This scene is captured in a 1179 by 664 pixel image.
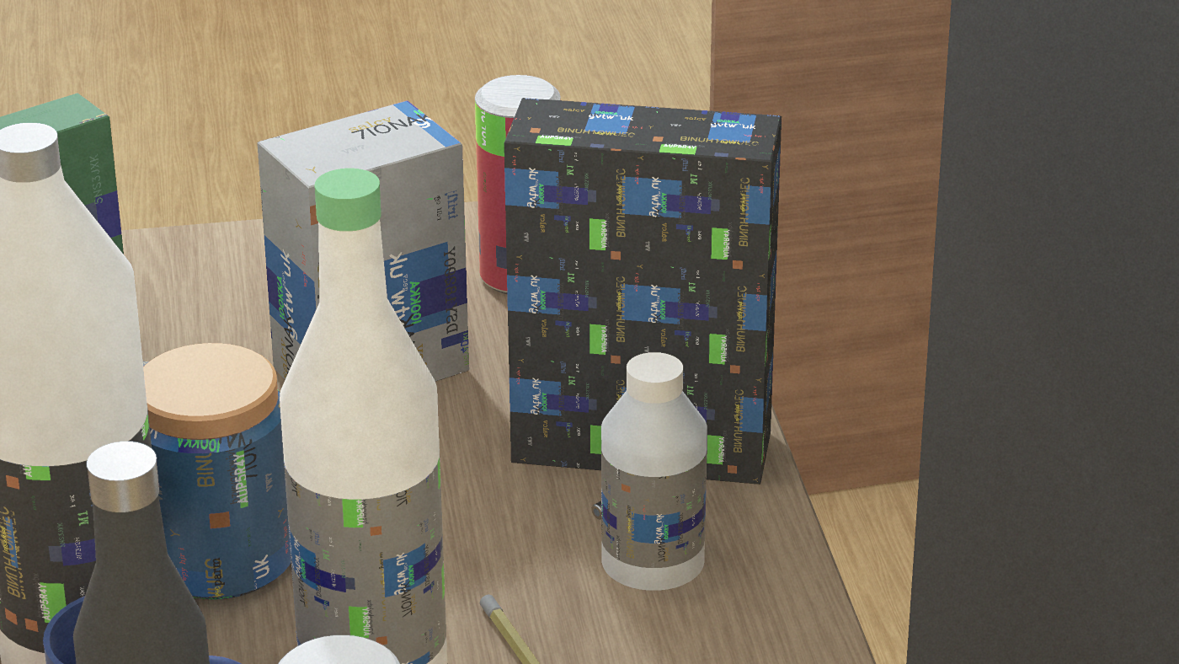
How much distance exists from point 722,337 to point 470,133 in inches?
95.05

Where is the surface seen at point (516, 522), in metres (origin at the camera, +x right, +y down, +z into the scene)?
(-0.041, 0.107, 1.612)

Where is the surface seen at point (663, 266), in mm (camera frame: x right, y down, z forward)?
(41, -36, 1578)

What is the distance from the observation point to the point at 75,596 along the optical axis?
4.682ft

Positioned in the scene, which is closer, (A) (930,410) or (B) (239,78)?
(A) (930,410)

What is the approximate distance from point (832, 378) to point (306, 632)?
1769 mm

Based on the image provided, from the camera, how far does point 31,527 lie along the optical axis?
1.406m

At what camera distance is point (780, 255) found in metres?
3.049

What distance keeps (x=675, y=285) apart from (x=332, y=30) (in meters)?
2.750

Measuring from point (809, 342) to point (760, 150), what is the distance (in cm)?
158.3

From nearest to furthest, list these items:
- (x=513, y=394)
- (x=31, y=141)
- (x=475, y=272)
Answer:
(x=31, y=141) → (x=513, y=394) → (x=475, y=272)

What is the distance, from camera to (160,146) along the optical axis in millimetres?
3953

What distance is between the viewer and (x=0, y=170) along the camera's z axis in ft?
4.394

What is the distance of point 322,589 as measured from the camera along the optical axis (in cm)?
140.4

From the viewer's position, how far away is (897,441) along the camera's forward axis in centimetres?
321.5

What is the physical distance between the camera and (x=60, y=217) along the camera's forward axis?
4.423 ft

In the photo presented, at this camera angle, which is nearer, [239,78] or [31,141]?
[31,141]

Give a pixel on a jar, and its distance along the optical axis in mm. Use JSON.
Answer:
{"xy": [219, 467], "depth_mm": 1501}
